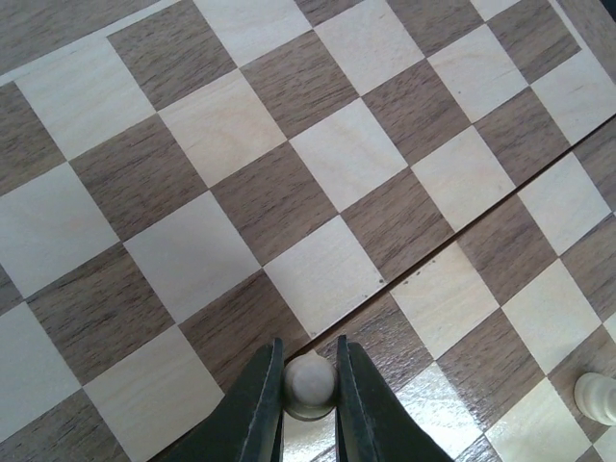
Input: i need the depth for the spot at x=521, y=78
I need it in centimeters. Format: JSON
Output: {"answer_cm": 14.3}
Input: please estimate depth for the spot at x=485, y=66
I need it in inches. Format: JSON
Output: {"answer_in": 5.5}
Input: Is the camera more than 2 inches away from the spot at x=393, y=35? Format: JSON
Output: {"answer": true}
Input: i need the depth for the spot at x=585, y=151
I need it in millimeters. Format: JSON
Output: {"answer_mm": 144}
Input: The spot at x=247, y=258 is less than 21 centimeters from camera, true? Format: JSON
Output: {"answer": true}
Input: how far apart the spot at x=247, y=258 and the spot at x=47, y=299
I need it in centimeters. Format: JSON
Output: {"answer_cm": 5.8}
